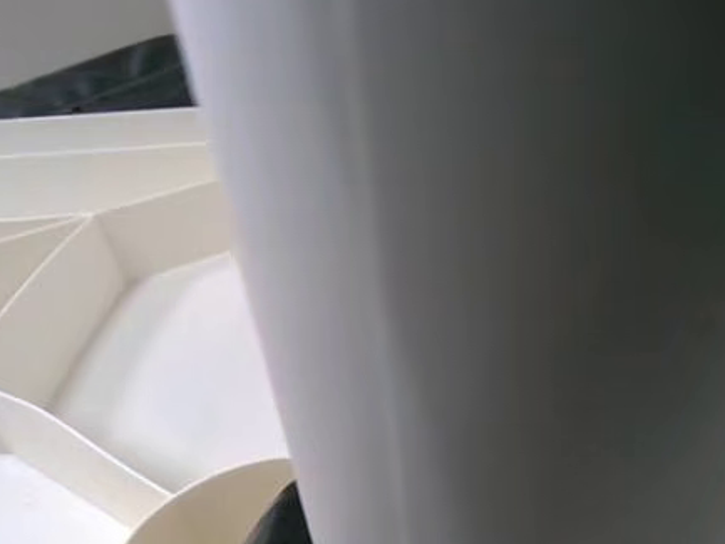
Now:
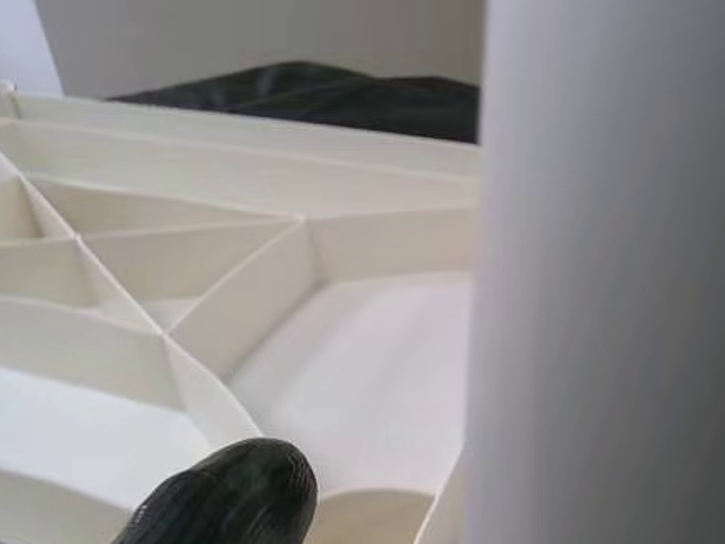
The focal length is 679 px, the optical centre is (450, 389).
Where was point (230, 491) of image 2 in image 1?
on the gripper
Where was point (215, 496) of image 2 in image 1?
on the gripper
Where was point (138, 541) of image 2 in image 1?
on the gripper
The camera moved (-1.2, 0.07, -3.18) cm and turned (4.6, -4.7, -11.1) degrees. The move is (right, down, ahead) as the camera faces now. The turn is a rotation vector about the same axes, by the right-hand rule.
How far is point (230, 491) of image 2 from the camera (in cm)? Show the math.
In image 1: it moves with the camera, so can't triangulate
Depth by eye ≈ 7.8 cm
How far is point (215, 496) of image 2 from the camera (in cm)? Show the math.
In image 1: it moves with the camera, so can't triangulate
Depth by eye ≈ 7.6 cm
